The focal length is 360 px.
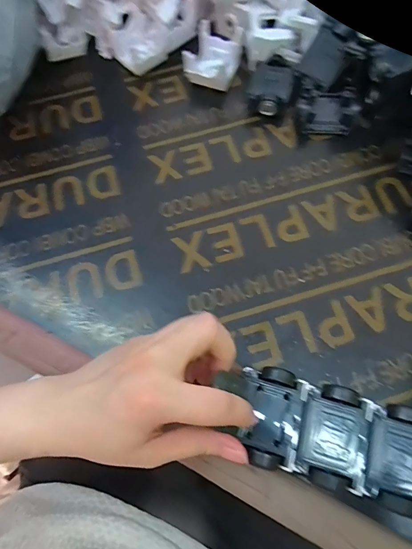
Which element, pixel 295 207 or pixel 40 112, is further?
pixel 40 112

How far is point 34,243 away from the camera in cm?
33.4

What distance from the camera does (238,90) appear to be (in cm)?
38.6

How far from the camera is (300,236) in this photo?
1.078 ft

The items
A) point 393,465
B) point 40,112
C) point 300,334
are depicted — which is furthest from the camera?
point 40,112

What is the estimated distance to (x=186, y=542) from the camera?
32.3 centimetres

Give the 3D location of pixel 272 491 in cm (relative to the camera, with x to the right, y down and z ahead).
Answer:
(4.7, 15.2, 25.1)

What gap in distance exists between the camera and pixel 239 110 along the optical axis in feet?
1.253

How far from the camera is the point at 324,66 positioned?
14.02 inches

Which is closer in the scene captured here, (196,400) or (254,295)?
(196,400)

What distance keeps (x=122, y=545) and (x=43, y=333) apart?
0.642 ft

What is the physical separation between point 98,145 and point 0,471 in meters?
0.427

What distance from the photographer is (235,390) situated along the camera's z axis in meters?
0.233

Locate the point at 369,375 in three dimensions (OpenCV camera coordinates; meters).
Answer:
(0.129, 0.080, 0.283)

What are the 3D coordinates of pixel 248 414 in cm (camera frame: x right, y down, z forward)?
(2.7, 8.8, 22.6)

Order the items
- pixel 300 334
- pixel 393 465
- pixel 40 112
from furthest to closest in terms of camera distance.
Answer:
1. pixel 40 112
2. pixel 300 334
3. pixel 393 465

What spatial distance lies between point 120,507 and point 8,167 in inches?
13.76

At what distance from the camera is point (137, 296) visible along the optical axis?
31.2cm

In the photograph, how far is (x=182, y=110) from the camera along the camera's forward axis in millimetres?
380

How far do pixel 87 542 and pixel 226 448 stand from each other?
19.4cm

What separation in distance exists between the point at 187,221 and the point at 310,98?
0.171 m

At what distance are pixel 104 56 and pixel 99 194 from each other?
0.174 meters

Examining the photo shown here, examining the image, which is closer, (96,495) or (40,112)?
(96,495)
